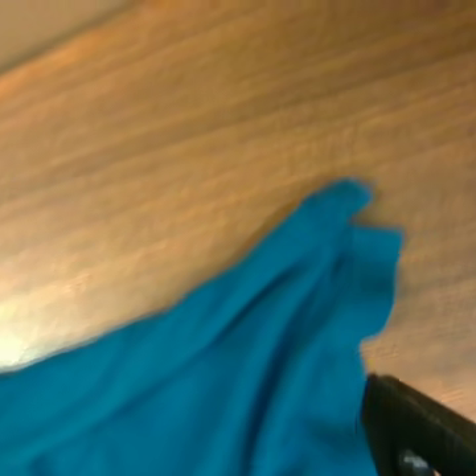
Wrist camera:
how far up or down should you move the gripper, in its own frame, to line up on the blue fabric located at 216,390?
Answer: Go 104 millimetres down.
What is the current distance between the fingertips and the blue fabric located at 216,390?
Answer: Around 151 millimetres, I'd say.
